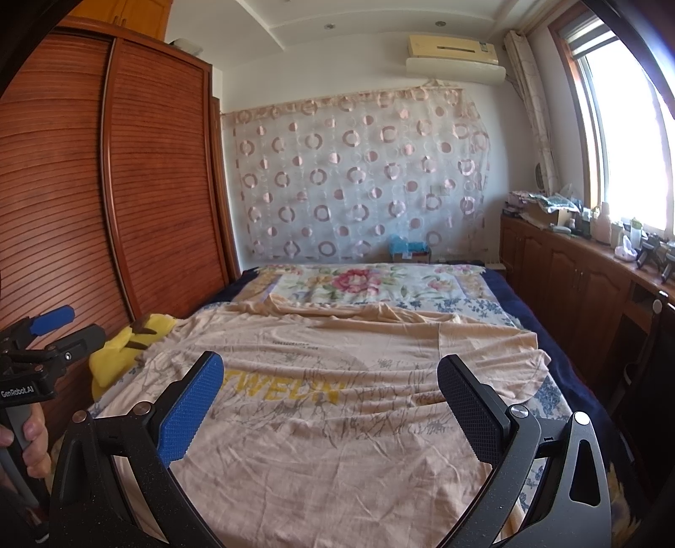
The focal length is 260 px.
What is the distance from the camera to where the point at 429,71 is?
4.835ft

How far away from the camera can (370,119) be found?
1821mm

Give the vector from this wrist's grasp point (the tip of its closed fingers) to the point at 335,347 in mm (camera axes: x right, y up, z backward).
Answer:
(6, -71, -268)

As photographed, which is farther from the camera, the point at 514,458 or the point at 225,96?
the point at 225,96

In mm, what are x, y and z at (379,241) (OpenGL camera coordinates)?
(415, 320, -2178)

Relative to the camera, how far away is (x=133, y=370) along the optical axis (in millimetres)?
350

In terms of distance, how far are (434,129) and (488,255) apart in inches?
46.20

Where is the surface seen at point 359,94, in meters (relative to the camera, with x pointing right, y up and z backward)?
(0.237, 1.539, -1.756)

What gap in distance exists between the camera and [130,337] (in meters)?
0.58

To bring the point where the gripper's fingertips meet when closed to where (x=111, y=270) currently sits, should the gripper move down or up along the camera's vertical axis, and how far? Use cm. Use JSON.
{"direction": "up", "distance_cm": 6.8}

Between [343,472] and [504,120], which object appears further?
[504,120]

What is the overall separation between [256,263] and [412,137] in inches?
72.13

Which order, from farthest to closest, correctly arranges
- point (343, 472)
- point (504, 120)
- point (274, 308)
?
point (504, 120)
point (274, 308)
point (343, 472)

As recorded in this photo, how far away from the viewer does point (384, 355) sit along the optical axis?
1.206 feet

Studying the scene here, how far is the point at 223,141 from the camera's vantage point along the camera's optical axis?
6.838 feet

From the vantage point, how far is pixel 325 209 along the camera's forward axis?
7.108 ft

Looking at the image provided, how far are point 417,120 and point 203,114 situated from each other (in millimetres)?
1590

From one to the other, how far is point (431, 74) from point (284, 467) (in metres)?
2.44

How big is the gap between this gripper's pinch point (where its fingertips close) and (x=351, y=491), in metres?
0.16

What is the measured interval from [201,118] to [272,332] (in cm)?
132.9

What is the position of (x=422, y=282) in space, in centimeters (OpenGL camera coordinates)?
(47.0, -1.5, -127.7)

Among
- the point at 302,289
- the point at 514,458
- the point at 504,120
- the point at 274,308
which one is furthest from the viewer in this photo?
the point at 504,120

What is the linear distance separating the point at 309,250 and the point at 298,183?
60.5 centimetres

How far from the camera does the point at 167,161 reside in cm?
92.9

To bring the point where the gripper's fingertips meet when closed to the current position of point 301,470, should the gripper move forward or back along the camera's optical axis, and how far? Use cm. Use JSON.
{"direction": "forward", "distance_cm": 7.2}

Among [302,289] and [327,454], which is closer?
[327,454]

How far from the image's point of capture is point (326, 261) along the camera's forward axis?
232.0cm
